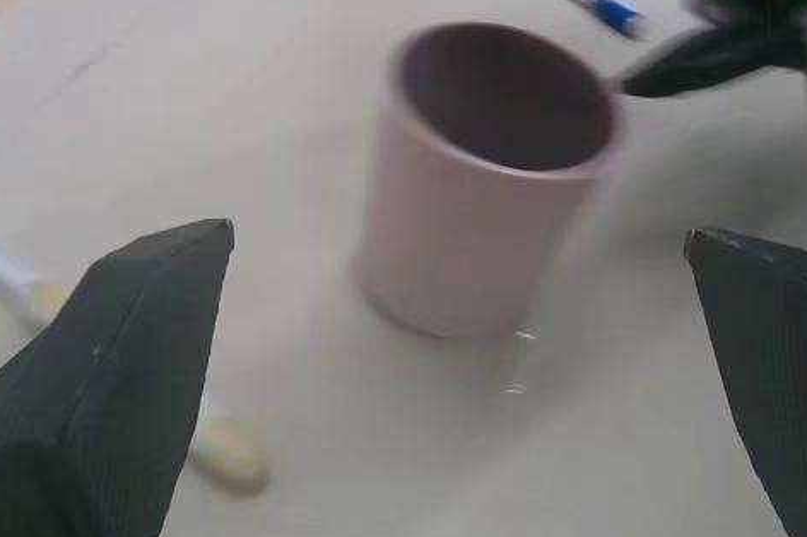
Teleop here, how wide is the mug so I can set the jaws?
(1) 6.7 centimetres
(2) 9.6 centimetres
1
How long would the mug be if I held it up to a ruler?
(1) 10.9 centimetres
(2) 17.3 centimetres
1
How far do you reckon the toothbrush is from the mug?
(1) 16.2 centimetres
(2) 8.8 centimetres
1
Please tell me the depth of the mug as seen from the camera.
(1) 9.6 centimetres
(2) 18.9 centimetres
2
